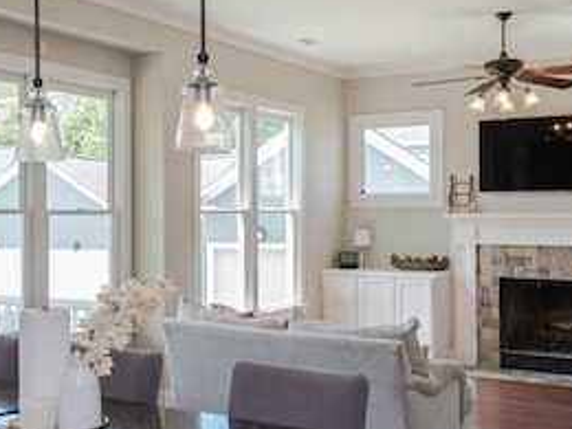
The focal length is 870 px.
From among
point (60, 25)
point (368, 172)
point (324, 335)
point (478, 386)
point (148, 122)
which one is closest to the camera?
point (324, 335)

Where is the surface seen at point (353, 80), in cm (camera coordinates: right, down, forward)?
(66, -137, 890)

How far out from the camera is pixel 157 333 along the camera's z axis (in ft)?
20.6

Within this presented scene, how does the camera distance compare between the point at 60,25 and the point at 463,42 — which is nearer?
the point at 60,25

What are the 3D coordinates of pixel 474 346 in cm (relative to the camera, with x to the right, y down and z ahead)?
(169, 120, 818)

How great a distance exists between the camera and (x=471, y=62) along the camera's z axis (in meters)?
8.34

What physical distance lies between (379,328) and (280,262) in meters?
3.56

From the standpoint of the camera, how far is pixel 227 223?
24.0ft

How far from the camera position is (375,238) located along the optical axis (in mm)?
8857

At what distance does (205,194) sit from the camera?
7.10m

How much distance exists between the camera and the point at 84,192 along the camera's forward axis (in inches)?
234

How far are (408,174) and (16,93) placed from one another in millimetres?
4457

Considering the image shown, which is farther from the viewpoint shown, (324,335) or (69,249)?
(69,249)

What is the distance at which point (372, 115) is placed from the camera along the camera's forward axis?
29.0 ft

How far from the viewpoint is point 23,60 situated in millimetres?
5215

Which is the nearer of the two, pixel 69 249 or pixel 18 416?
pixel 18 416

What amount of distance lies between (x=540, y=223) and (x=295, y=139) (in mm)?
2257

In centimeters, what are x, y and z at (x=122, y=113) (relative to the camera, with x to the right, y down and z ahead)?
(-120, -74, 619)

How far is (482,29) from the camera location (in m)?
7.06

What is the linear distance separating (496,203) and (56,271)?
14.1 feet

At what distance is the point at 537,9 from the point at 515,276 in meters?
2.62

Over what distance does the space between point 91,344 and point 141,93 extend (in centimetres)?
439

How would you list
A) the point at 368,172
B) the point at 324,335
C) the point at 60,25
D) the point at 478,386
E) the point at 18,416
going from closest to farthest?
the point at 18,416, the point at 324,335, the point at 60,25, the point at 478,386, the point at 368,172
